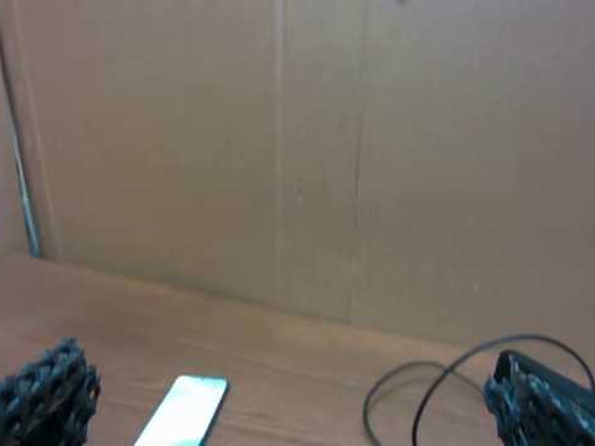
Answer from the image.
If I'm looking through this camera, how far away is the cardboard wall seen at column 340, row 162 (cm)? I'd estimate 64.8 centimetres.
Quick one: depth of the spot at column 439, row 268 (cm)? Depth: 63.0 centimetres.
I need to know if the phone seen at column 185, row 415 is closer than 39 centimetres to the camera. no
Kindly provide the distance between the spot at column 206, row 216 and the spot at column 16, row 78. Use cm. Approximately 60.2 centimetres.
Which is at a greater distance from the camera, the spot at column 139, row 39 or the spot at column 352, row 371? The spot at column 139, row 39 is more distant.
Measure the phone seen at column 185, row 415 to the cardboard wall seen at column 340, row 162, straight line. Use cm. Best guess: 42.1 centimetres.
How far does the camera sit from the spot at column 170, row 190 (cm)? I'd estimate 81.1 centimetres.
